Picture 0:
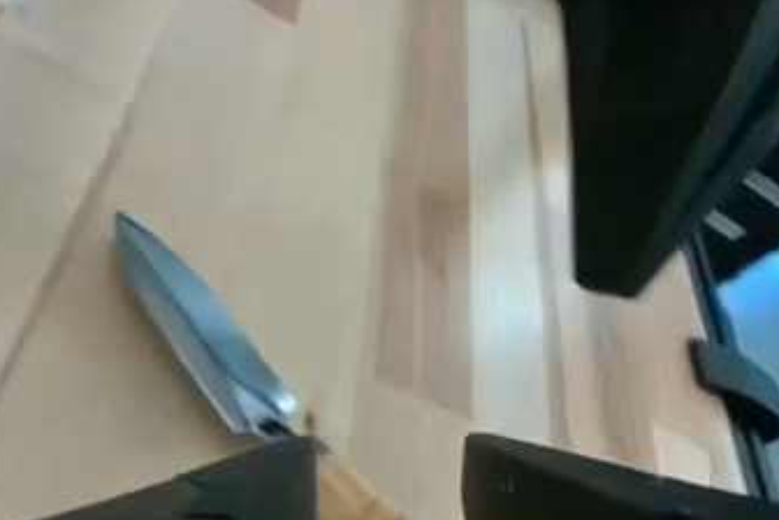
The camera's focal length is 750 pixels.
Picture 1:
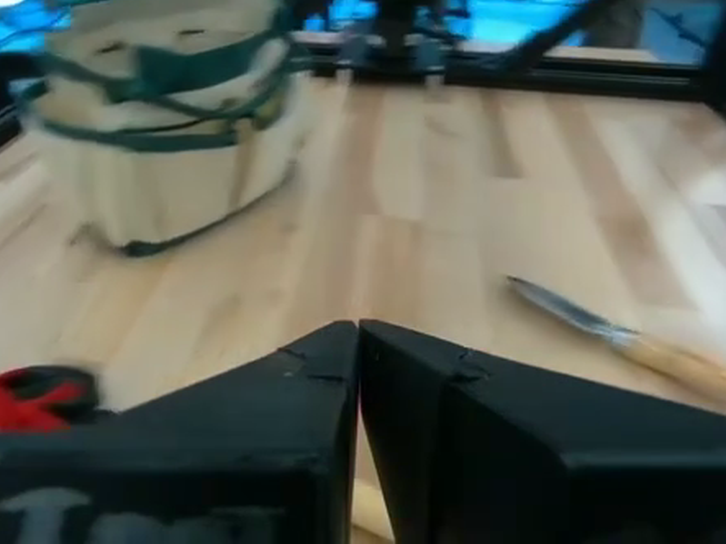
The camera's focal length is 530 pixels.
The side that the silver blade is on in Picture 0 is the left.
